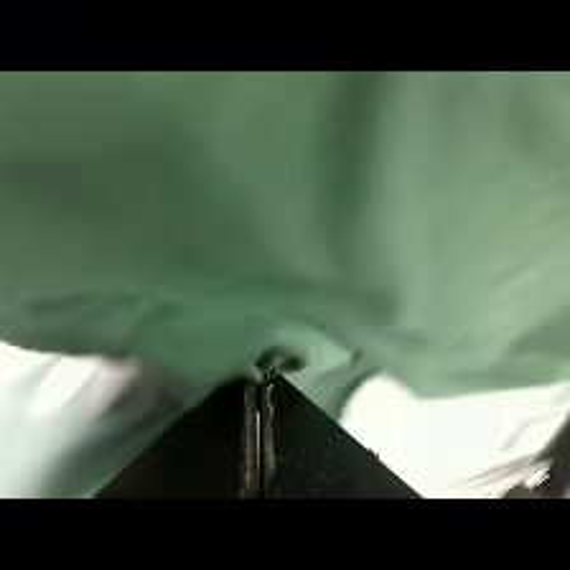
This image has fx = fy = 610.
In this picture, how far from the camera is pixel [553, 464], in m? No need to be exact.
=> Somewhere near 0.72 m.
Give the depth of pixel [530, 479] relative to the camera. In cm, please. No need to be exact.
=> 70 cm, roughly.
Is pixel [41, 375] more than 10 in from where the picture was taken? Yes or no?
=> No
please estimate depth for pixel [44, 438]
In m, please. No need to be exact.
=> It's 0.20 m away.
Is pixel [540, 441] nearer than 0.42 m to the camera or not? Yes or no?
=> No
